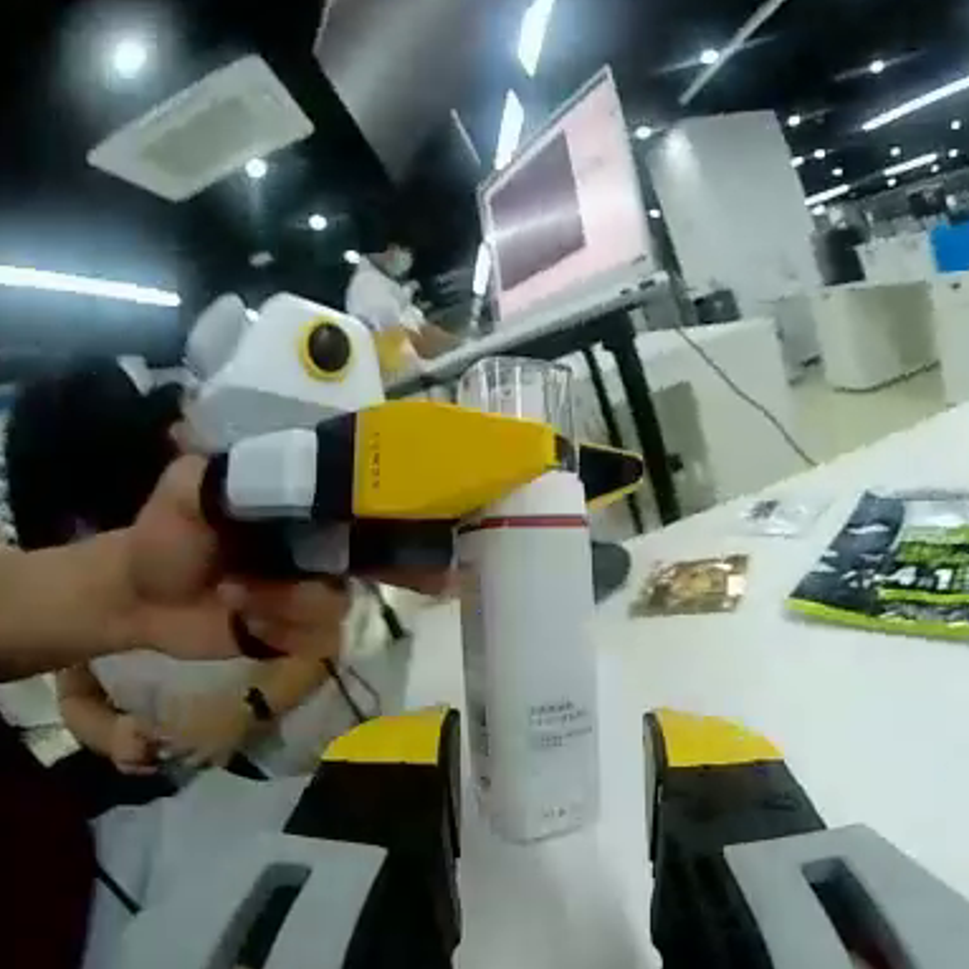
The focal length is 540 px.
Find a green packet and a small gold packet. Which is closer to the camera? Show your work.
Green packet: at (922, 557), depth ≈ 24.0 cm
Small gold packet: at (684, 588), depth ≈ 30.8 cm
Comparison: 24.0 < 30.8
Closer: green packet
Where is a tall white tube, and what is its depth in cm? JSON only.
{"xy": [522, 550], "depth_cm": 11.3}
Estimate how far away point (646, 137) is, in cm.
406.3
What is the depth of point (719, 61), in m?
2.933
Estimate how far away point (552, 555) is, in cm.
11.4
